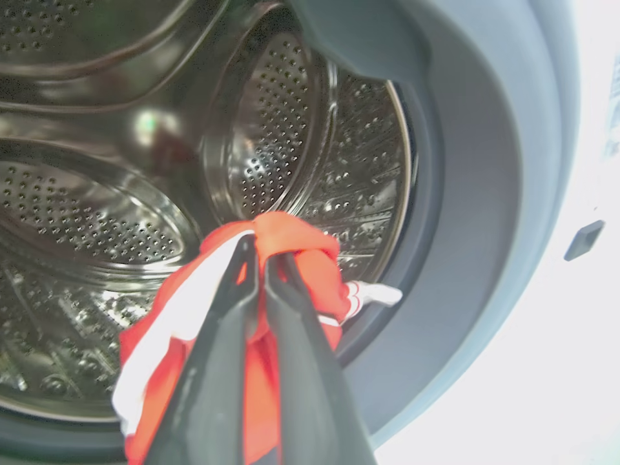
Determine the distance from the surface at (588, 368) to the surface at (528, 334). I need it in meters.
about 0.074 meters

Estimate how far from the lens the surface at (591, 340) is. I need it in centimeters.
about 25.1 centimeters

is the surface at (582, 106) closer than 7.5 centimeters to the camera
no

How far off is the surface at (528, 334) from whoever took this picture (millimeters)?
about 234 millimeters

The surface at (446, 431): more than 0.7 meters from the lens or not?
no

